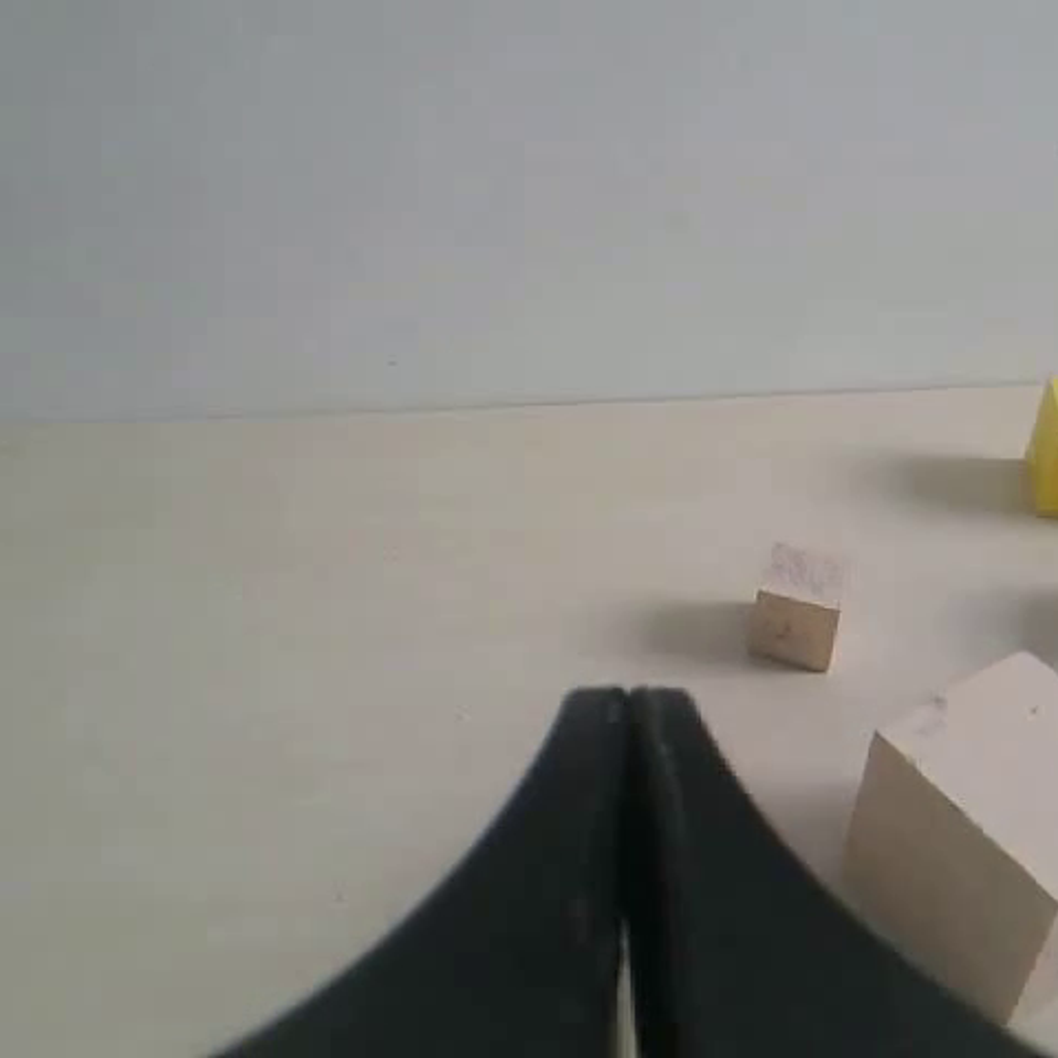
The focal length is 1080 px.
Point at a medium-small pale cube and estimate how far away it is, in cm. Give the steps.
Pixel: (794, 618)
Endpoints: (785, 661), (811, 552)
Apparent span = √((811 − 785)² + (661 − 552)²) = 112 px
Actual span ≈ 5.4 cm
Depth = focal length × actual span ÷ apparent span = 1080 × 5.4 ÷ 112 = 52.1 cm
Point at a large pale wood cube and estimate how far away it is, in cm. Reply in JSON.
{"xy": [1019, 827], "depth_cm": 35.4}
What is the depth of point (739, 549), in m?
0.59
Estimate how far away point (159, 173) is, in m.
0.58
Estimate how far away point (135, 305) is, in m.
0.62
